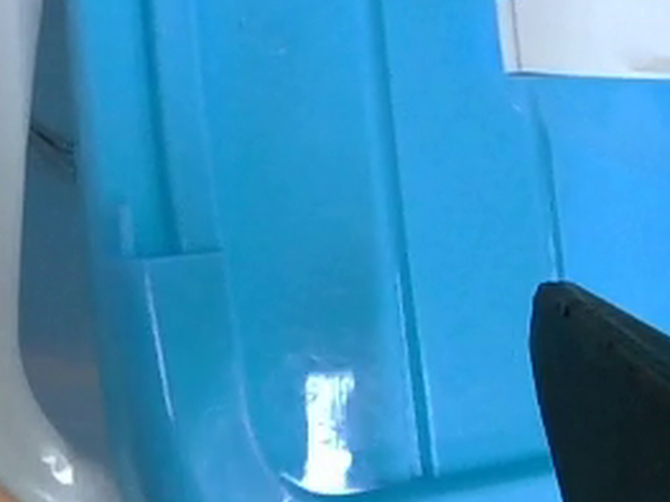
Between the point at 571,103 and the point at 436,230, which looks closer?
the point at 436,230

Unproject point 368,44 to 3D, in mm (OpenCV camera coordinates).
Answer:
(7, -44, 210)

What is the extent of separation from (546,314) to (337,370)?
2.52 inches

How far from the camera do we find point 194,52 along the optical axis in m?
0.183

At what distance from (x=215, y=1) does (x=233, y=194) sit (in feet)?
0.125

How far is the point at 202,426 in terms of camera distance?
180 mm

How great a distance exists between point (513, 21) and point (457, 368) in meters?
0.080

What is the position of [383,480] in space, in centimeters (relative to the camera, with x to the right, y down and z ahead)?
(0.9, 4.6, 20.5)

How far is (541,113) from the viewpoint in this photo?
0.766ft

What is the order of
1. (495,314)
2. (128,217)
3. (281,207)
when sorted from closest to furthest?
(128,217), (281,207), (495,314)

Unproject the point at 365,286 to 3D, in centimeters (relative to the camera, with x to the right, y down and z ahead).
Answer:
(0.6, 0.7, 20.6)

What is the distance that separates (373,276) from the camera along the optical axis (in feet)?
0.681

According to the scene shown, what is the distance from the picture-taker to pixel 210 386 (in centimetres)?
18.1

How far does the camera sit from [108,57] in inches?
6.90

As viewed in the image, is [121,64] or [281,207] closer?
[121,64]

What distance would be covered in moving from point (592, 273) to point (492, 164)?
0.119 feet

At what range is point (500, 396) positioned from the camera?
22.2 centimetres

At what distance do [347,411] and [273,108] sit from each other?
0.062 meters

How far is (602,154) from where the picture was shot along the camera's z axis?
242mm

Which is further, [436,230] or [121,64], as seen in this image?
[436,230]

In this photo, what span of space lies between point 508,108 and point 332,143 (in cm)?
4.8

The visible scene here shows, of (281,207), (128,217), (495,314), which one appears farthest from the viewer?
(495,314)

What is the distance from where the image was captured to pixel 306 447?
197mm
